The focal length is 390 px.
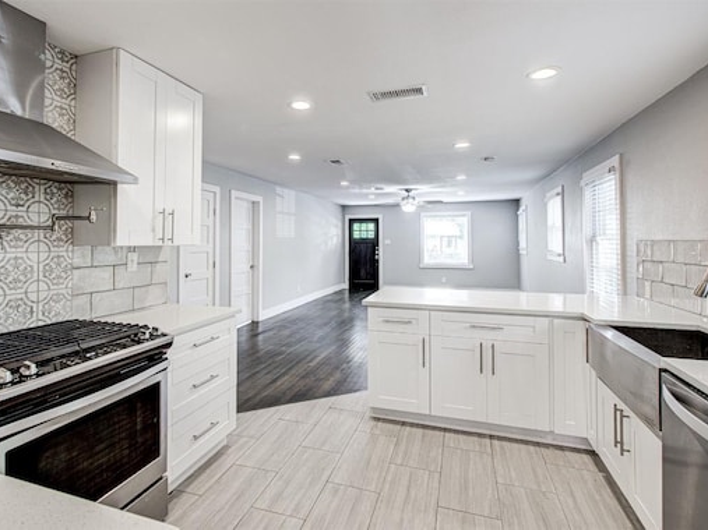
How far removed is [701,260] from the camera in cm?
246

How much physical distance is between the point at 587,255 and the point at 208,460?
14.2ft

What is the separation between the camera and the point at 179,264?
4.61 meters

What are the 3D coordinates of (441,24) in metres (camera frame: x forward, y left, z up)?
(1.93, -0.42, 1.17)

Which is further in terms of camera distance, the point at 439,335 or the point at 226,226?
the point at 226,226

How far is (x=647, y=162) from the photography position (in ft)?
10.3

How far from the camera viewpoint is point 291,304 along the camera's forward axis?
760 centimetres

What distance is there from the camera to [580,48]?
2.19 metres

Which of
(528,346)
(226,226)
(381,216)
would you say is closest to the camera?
(528,346)

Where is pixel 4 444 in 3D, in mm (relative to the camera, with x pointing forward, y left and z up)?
(1232, 1133, -582)

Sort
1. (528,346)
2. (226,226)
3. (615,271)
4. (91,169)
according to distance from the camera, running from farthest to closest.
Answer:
(226,226)
(615,271)
(528,346)
(91,169)

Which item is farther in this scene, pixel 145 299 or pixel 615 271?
pixel 615 271

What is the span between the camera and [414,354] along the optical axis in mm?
2859

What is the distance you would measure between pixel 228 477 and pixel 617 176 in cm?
391

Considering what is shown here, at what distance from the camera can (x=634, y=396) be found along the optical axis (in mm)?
1864

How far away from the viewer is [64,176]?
1889 mm

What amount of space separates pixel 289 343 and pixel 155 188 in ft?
10.3

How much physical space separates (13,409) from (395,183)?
20.4ft

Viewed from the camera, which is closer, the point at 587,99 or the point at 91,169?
the point at 91,169

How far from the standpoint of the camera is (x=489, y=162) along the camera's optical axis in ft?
17.2

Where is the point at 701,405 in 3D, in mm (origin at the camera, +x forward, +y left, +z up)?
(1353, -1158, -469)

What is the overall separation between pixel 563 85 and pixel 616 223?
5.35ft

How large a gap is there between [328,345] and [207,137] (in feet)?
9.34
